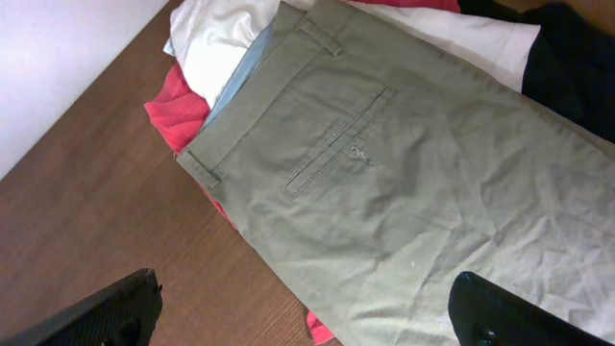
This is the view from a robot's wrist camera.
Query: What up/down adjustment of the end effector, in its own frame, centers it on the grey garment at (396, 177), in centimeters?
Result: down: 4.4 centimeters
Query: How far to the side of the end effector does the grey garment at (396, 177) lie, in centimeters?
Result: right: 7.7 centimeters
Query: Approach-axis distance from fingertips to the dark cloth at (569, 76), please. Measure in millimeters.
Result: 210 millimeters
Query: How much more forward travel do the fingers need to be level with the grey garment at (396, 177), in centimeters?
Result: 16.9 centimeters
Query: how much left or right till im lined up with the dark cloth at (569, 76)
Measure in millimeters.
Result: right: 230 millimeters
